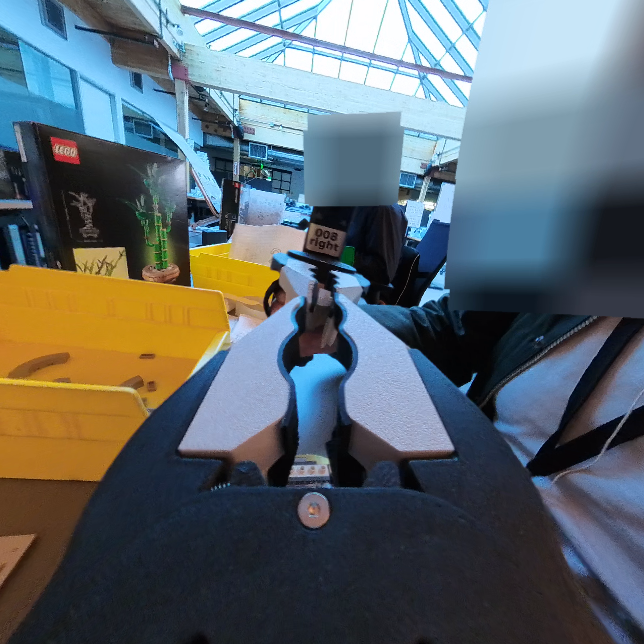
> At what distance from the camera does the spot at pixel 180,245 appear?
50 centimeters.
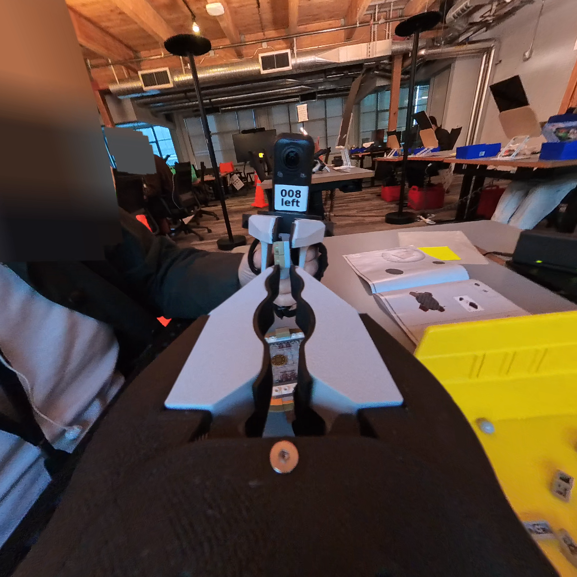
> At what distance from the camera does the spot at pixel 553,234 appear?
41 centimeters.
